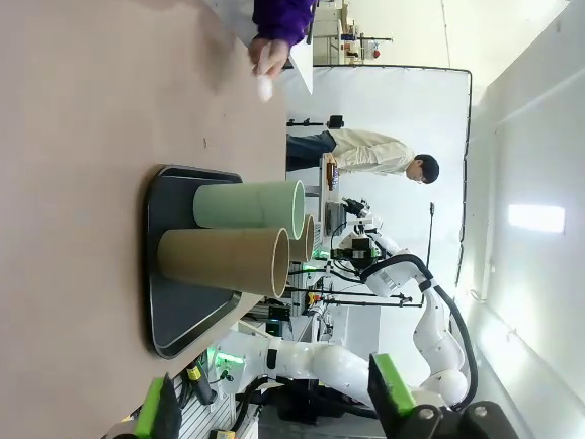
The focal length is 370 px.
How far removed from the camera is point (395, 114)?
329.5 cm

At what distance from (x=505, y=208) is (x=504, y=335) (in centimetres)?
138.0

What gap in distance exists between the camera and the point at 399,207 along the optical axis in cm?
342.8

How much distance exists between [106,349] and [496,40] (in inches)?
188.41

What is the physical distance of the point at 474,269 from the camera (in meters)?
4.01

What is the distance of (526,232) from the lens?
315.9cm

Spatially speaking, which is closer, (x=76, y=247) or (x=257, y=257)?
(x=76, y=247)

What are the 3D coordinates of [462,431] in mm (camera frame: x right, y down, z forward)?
(48, 59, 83)

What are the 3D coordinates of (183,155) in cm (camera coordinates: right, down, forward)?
(-15.4, -9.2, 50.1)

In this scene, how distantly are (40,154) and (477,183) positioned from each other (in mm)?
4379

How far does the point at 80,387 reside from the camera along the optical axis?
0.955 ft

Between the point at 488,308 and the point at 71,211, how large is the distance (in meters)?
4.34

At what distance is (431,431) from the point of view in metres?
0.08

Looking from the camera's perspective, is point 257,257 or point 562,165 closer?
point 257,257

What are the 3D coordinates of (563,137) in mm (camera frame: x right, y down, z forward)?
(2418, -754, 2592)

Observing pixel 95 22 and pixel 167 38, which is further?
pixel 167 38

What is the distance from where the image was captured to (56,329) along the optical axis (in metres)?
0.27

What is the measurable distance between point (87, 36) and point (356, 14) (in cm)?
445.0

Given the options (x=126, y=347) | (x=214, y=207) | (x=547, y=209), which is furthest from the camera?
(x=547, y=209)

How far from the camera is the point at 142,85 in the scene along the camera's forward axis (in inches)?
14.95

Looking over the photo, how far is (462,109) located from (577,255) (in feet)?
5.68

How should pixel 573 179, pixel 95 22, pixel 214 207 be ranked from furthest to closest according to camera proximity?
pixel 573 179 > pixel 214 207 > pixel 95 22

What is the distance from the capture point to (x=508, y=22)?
3447mm
